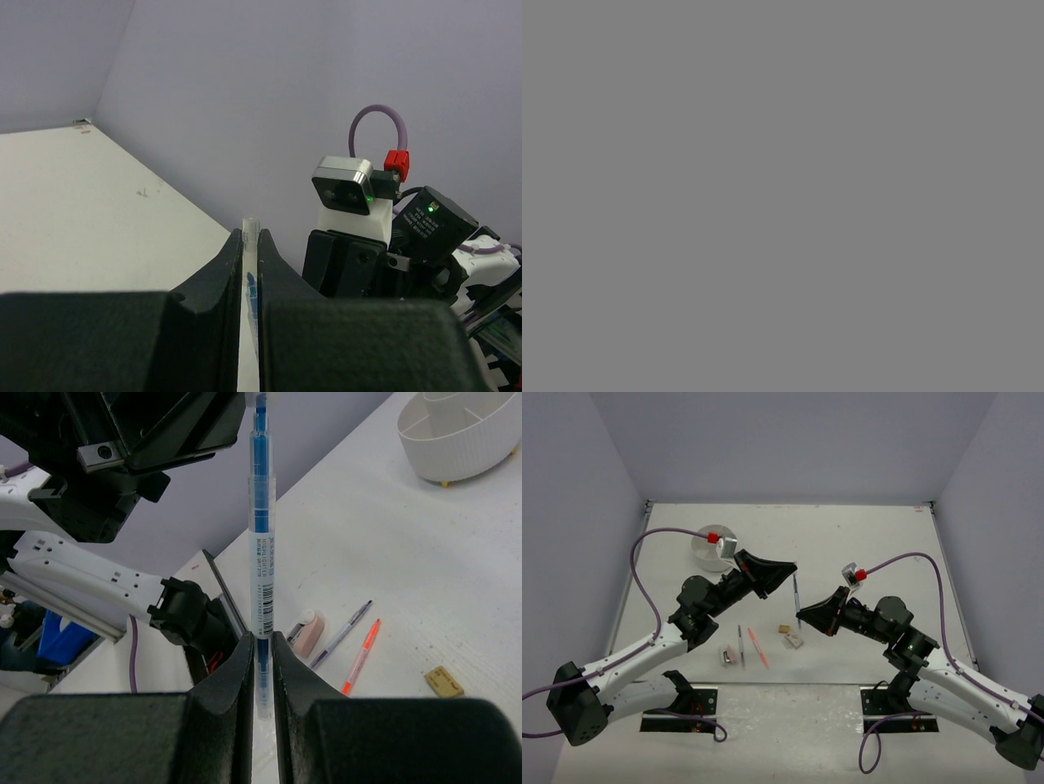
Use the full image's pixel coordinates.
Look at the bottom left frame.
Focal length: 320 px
(1) Depth estimate for pixel (370, 689), please. No need to be exact. Use a full sentence.
Solution: Pixel (370, 689) has a depth from the camera of 38cm.
(2) Which one is deeper in the image, the pen near (261, 540) or pixel (220, 771)? Use a full sentence.
Solution: Between pixel (220, 771) and the pen near (261, 540), the greater distance from the camera belongs to the pen near (261, 540).
(3) Give the depth of pixel (424, 477) relative to the camera. No need to be exact. Use a full sentence.
Solution: Pixel (424, 477) has a depth from the camera of 48cm.
(4) Tell me the distance from the viewpoint to pixel (460, 590). No need to be exact. Use a full sentence.
Solution: Pixel (460, 590) has a depth from the camera of 38cm.
(5) What depth would a depth sensor at the camera report for pixel (244, 491)? No need to be exact. Use a full sentence.
Solution: The picture puts pixel (244, 491) at a depth of 74cm.
(6) camera to pixel (265, 728) distance pls
No need to be exact. Use a full sentence.
Solution: Pixel (265, 728) sits 43cm from the camera.
(7) Report the depth value at pixel (452, 586). No need to be exact. Use a full sentence.
Solution: Measured from the camera, pixel (452, 586) is 39cm away.
